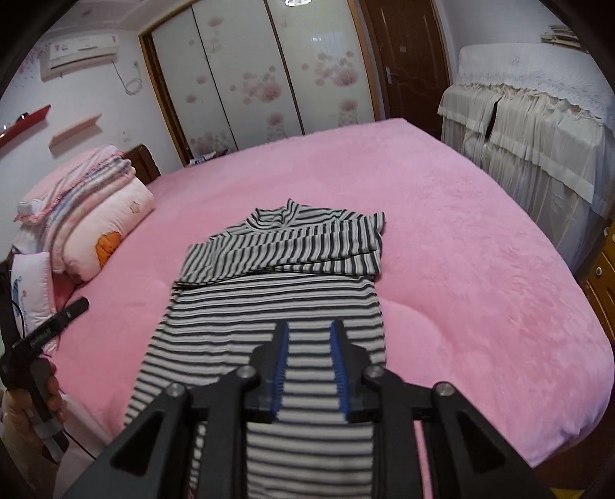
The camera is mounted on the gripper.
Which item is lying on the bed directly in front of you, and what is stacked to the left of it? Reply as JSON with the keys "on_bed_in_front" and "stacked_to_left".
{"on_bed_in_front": "black-and-white striped garment", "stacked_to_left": "folded bedding and pillows"}

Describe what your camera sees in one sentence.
A black-and-white striped garment, partly folded, lies on a pink bed in a room with a floral sliding wardrobe, a wooden door and a pile of bedding, with black gripper jaws in the foreground and a hand holding a black device at the left.

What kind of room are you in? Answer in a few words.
A bedroom

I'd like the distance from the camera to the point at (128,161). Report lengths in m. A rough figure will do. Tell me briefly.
Somewhere near 0.83 m.

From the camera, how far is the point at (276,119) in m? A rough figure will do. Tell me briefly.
That's 1.87 m.

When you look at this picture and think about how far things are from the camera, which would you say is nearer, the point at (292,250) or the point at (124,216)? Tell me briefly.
The nearer one is the point at (292,250).

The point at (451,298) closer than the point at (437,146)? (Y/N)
Y

